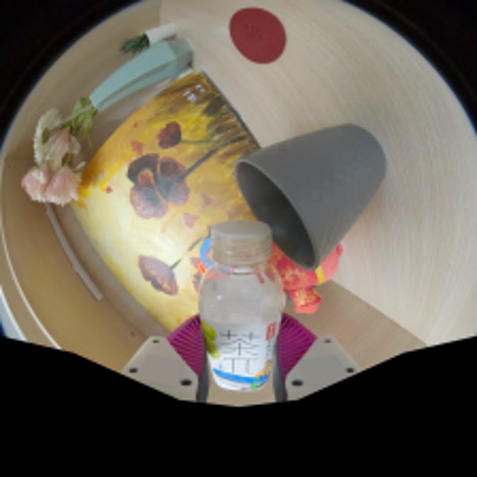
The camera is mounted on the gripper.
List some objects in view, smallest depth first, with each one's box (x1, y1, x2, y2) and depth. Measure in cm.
- gray cup: [234, 124, 385, 270]; 8.1 cm
- yellow floral painting: [72, 72, 258, 330]; 30.1 cm

